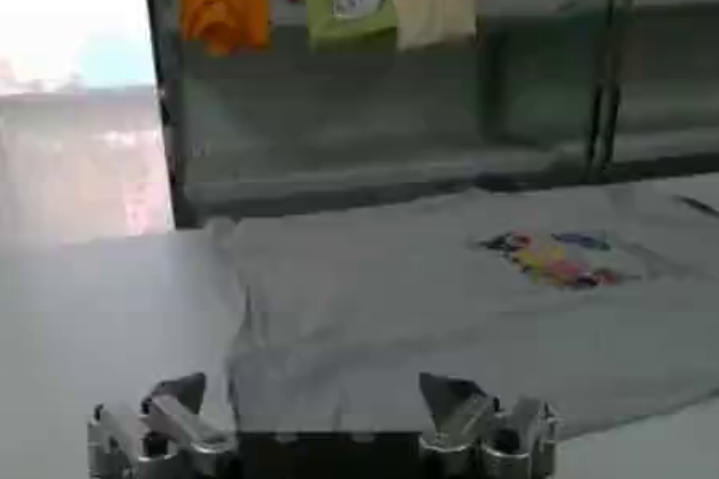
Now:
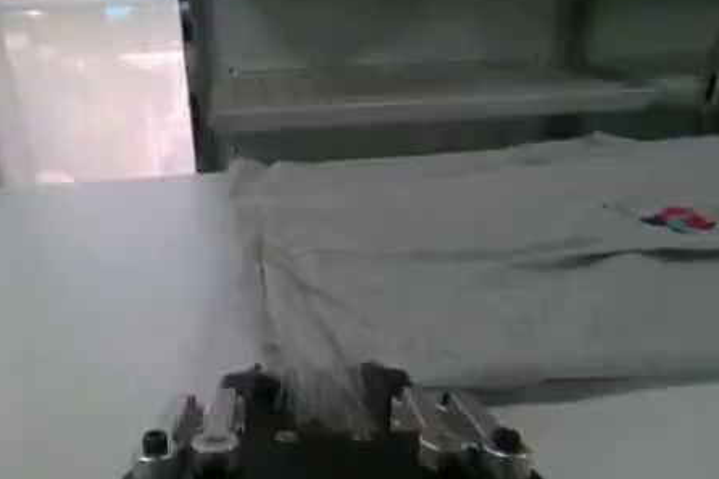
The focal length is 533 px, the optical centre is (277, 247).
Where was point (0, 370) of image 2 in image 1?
[61, 342]
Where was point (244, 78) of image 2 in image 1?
[215, 157]
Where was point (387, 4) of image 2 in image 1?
[334, 91]
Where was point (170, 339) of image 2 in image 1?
[166, 322]
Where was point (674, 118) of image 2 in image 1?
[572, 176]
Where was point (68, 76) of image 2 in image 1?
[59, 160]
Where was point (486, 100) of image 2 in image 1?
[416, 168]
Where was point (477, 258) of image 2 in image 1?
[365, 268]
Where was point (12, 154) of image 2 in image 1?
[6, 231]
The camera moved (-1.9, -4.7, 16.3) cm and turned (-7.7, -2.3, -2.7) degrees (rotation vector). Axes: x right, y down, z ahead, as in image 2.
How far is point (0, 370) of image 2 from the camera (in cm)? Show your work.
Match in image 1: (61, 342)
Lens distortion: small
Without the rotation = (61, 342) rotated by (7.7, 2.3, 2.7) degrees = (86, 259)
Parallax in y = 259 - 370 = -111 px
Pixels from centre = 259 - 247 = 12 px
Depth = (focal length * move down - pixels from centre * move ahead) / parallax = (533 * (-4.7) - 12 * 16.3) / (-111) = (-2505.1 - 195.6) / (-111) = -2700.7 / (-111) = 24.3 cm
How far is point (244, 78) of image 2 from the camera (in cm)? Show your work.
Match in image 1: (215, 157)
Lens distortion: small
Without the rotation = (215, 157) rotated by (7.7, 2.3, 2.7) degrees = (241, 79)
Parallax in x = 241 - 244 = -3 px, too small to triangulate
Estimated depth: about 127.1 cm
